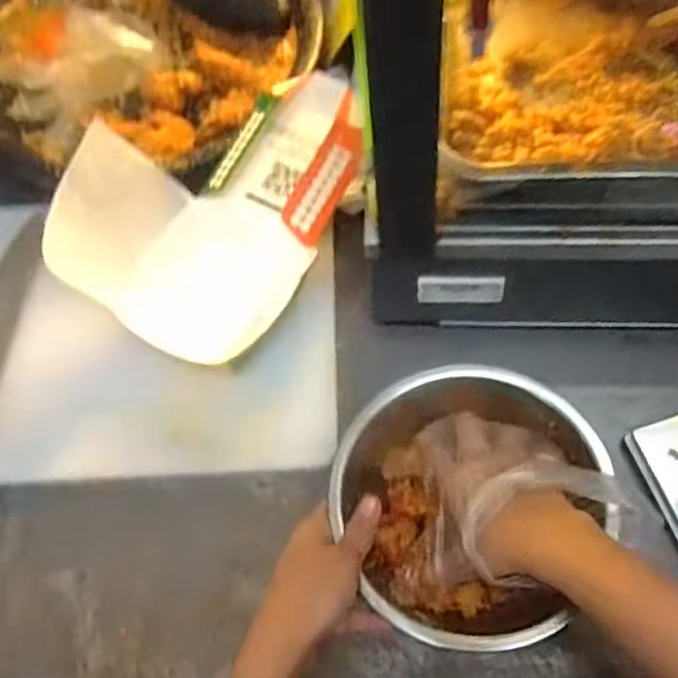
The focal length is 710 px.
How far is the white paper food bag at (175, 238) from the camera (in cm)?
52.6
